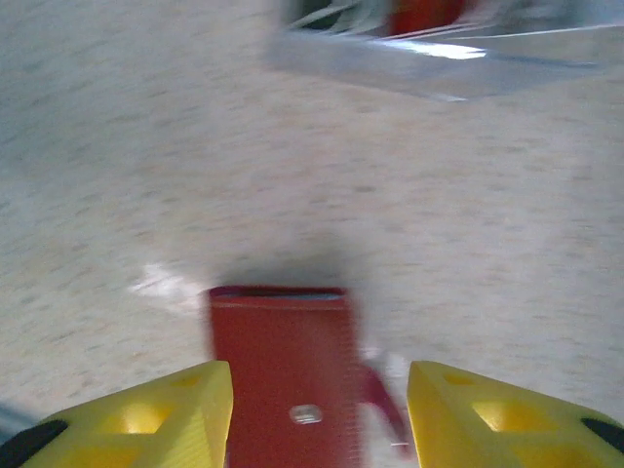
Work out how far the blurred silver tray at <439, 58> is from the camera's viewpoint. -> Roughly 17.0 centimeters from the viewpoint.
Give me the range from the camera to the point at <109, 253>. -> Estimated at 20.4 centimeters.
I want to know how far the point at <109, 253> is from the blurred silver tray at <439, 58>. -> Looks like 19.1 centimeters.
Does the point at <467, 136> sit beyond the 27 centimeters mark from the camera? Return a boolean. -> False
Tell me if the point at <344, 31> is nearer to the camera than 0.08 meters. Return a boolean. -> False
